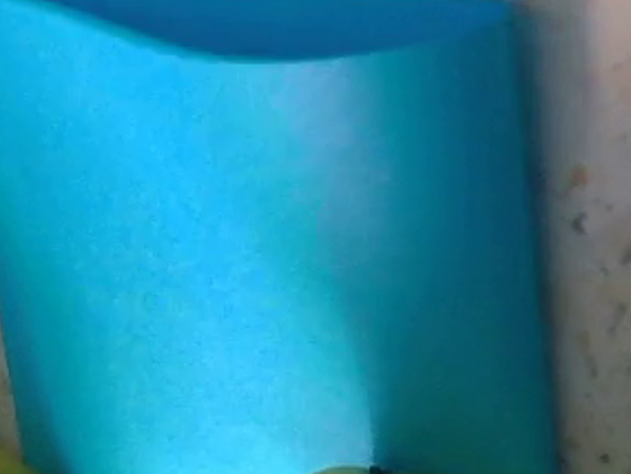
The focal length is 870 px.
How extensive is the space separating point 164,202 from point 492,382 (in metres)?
0.04

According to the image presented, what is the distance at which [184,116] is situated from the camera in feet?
0.31

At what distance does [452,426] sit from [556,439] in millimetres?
10

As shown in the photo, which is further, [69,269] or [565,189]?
[69,269]

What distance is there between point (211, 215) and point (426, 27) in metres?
0.04

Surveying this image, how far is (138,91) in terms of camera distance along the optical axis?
99 millimetres

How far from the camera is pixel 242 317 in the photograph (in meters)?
0.10

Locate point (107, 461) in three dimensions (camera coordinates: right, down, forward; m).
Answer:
(-0.031, 0.033, 0.133)

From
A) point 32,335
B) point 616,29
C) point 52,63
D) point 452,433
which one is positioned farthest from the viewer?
point 32,335

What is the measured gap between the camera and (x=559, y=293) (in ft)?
0.24

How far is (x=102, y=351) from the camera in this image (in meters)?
0.12

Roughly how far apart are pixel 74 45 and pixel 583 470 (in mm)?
73

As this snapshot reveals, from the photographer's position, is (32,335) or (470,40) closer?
(470,40)

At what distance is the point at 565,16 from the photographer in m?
0.07

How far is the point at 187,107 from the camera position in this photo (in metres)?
0.10

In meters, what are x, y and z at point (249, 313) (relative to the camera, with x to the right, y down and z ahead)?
(-0.007, 0.009, 0.100)

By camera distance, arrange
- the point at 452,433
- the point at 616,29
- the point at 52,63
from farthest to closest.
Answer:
the point at 52,63 > the point at 452,433 > the point at 616,29

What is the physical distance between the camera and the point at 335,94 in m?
0.08

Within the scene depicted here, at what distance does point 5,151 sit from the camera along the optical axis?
0.12 m

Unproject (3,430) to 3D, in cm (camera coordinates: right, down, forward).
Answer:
(-5.3, 3.3, 15.3)

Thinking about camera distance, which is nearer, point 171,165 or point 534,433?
point 534,433

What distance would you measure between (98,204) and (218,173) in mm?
25
